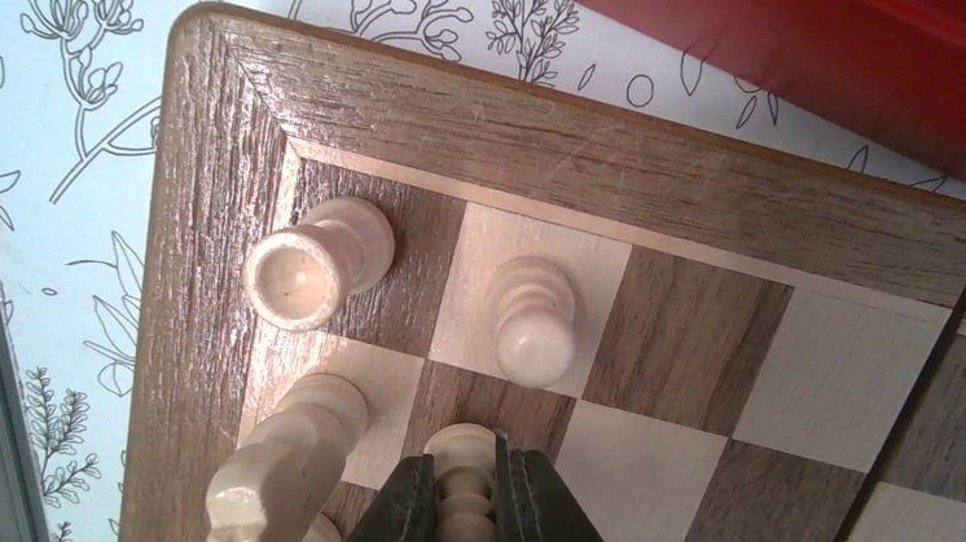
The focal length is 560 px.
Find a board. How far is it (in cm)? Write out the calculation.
Position in the image: (768, 271)
Edges: (144, 296), (918, 376)
Apparent size = √((918 - 144)² + (376 - 296)²) = 778 px
Real size ≈ 14.5 cm
Depth = focal length × real size / apparent size = 560 × 14.5 / 778 = 10.4 cm
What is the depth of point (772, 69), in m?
0.099
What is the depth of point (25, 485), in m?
0.168
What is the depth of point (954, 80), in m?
0.073
